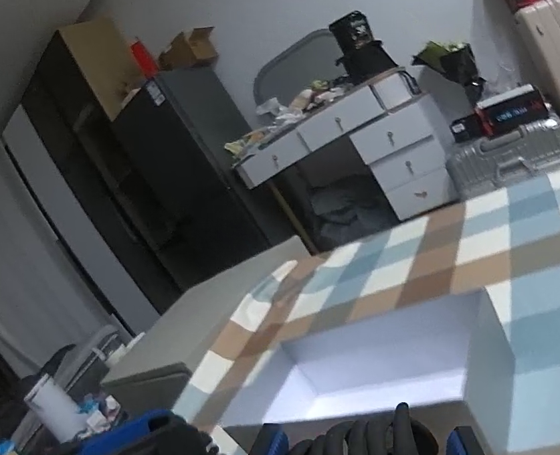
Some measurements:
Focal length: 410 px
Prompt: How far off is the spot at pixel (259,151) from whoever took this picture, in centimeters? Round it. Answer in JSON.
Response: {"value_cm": 202}

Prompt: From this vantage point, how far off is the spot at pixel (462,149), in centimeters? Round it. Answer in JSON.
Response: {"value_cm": 139}

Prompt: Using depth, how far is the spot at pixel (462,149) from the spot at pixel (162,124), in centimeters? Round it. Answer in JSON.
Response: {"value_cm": 153}

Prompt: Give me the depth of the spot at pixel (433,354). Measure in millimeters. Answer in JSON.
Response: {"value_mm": 266}

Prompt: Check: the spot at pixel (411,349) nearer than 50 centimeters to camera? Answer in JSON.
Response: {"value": true}

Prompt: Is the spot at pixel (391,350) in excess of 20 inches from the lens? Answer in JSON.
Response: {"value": false}

